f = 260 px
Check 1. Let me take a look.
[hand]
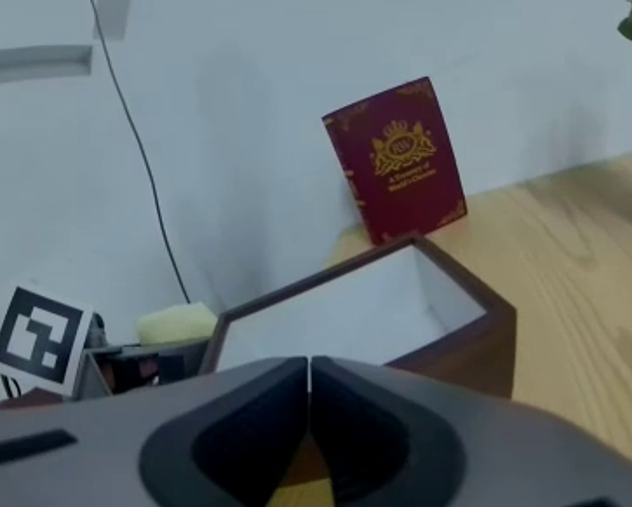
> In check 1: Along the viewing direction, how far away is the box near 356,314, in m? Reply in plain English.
From the lens, the box near 356,314 is about 0.245 metres away.
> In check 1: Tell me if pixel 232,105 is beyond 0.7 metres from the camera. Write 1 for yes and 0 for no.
0
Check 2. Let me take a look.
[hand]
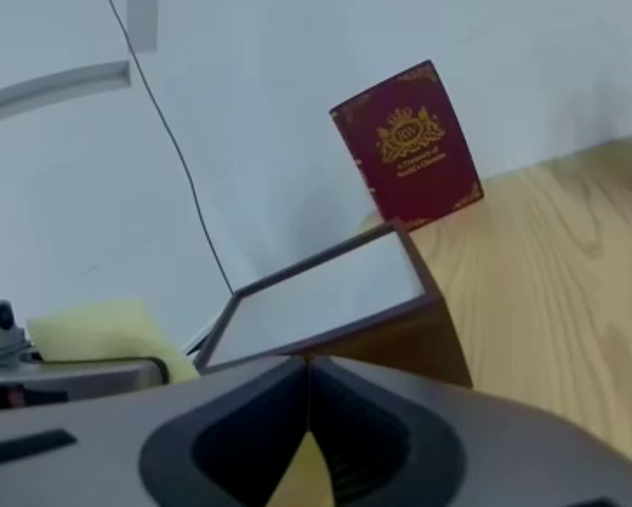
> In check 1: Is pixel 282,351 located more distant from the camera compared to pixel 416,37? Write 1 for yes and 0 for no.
0
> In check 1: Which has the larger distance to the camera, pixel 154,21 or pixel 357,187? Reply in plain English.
Between pixel 154,21 and pixel 357,187, the more distant from the lens is pixel 154,21.
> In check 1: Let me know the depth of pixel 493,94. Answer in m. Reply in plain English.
From the look of it, pixel 493,94 is 0.343 metres from the camera.
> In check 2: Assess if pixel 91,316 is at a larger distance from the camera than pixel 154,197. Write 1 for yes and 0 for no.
0
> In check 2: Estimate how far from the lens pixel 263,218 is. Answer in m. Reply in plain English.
The range from the camera to pixel 263,218 is 0.734 metres.
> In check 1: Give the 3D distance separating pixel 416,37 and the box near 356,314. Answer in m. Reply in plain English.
Taking depth into account, pixel 416,37 and the box near 356,314 are 0.447 metres apart.
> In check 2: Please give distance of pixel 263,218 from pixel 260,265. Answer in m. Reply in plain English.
Measured in 3D, the distance from pixel 263,218 to pixel 260,265 is 0.187 metres.
